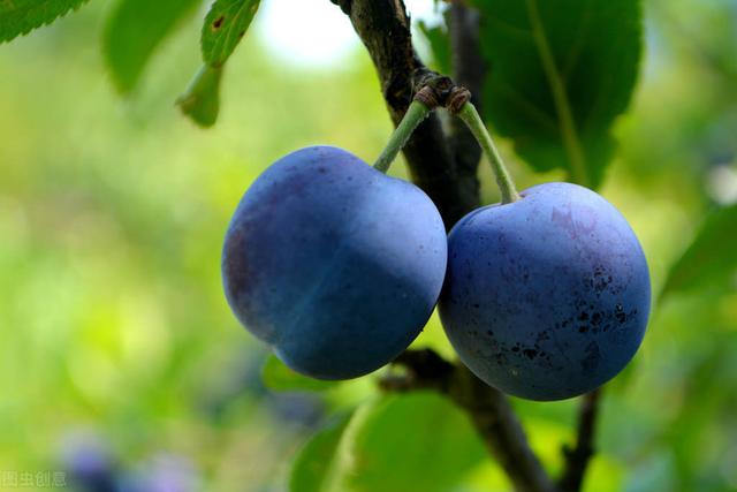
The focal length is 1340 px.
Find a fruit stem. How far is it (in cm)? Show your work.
Location: (489, 152)
Edge pixels: (465, 103), (515, 201)
Apparent size = sqrt((515 - 465)**2 + (201 - 103)**2) = 110 px
Physical size ~ 1.8 cm
Distance = focal length * physical size / apparent size = 1340 * 1.8 / 110 = 21.9 cm
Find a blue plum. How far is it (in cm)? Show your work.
Location: (333, 262)
Edge pixels: (273, 165), (390, 358)
Apparent size = sqrt((390 - 273)**2 + (358 - 165)**2) = 226 px
Physical size ~ 3.5 cm
Distance = focal length * physical size / apparent size = 1340 * 3.5 / 226 = 20.8 cm
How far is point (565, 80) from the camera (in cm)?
30.2
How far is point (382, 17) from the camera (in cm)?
21.6
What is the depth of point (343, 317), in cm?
20.6
